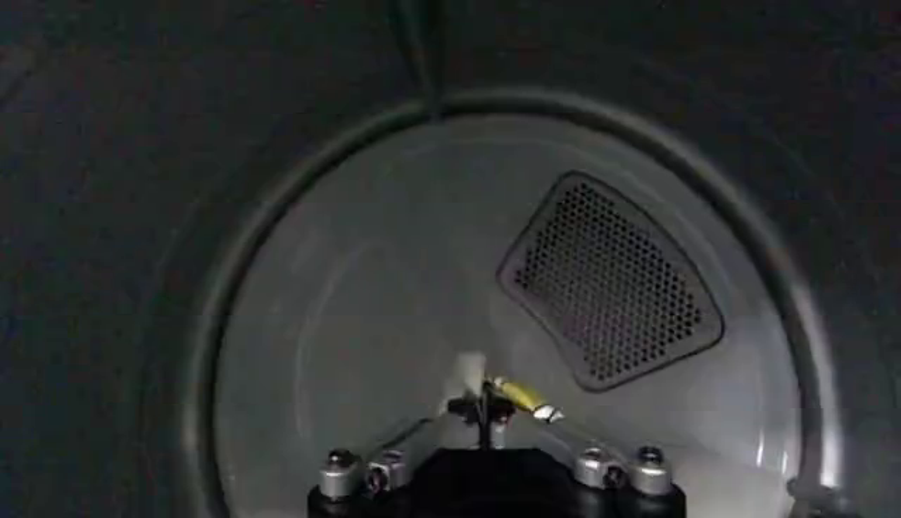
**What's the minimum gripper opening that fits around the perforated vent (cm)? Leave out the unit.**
19.2

